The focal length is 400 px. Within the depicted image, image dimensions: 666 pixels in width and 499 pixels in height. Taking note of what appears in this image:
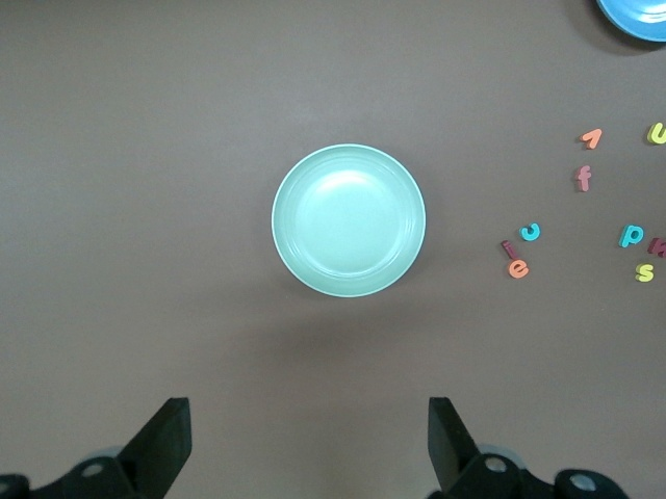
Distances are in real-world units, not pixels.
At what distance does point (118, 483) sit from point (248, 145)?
0.471 m

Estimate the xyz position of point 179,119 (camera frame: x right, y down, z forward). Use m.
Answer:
(-0.201, -0.173, 0.514)

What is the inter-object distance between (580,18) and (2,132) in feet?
2.450

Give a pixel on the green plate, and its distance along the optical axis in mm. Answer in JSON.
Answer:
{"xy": [349, 218], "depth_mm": 534}

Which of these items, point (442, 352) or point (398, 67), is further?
point (442, 352)

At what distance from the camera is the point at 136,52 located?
1.639 ft

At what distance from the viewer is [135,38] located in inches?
19.56

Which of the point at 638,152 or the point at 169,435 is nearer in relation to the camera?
the point at 169,435

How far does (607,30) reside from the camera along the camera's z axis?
0.505 metres

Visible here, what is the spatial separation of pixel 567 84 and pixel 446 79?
157mm

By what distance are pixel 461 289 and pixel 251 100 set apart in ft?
1.235

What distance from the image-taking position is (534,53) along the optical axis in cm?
50.8

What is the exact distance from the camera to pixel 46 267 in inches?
21.36

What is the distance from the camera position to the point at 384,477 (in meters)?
0.604

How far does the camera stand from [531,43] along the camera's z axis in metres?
0.506

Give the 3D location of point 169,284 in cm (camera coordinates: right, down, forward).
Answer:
(-22.8, 4.1, 54.9)

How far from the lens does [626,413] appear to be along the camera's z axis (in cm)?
59.2

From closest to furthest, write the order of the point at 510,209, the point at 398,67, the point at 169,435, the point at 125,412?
the point at 169,435 → the point at 398,67 → the point at 510,209 → the point at 125,412
